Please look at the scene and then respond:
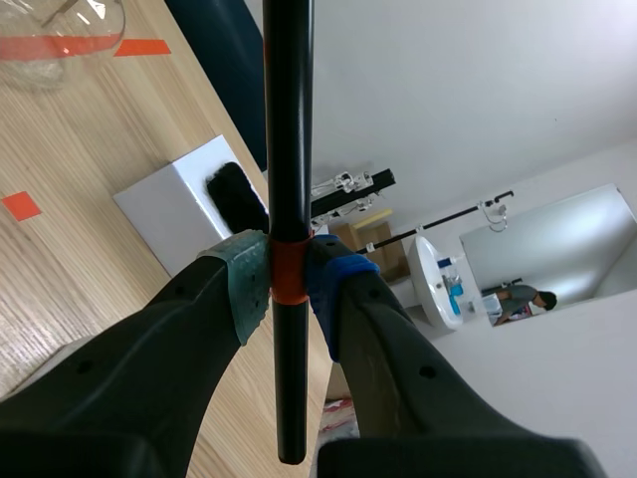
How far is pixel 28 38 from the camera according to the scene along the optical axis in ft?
0.916

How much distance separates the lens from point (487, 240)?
2497 millimetres

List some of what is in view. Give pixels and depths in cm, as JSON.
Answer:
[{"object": "long black rod", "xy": [287, 149], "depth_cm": 11.0}, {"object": "fur", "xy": [236, 194], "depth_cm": 39.2}]

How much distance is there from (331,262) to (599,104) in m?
2.411

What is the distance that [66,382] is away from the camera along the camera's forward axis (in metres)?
0.058

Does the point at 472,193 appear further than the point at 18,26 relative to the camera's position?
Yes

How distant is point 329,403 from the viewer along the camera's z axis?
1999 mm

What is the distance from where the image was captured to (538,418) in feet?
6.577

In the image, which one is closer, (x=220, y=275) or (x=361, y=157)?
(x=220, y=275)

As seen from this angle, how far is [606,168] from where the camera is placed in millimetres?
2336

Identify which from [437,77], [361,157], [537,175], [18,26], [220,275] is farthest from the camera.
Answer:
[537,175]

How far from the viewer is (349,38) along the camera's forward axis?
54.94 inches

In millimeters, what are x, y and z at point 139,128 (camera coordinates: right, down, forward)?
(-201, -117, 420)

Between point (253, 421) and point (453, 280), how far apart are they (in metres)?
2.175

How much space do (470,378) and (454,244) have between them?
840mm

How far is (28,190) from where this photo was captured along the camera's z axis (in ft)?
0.938

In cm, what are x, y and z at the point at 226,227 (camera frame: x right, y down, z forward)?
(-9.1, -0.9, 36.3)

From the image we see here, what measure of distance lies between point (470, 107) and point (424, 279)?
0.929m
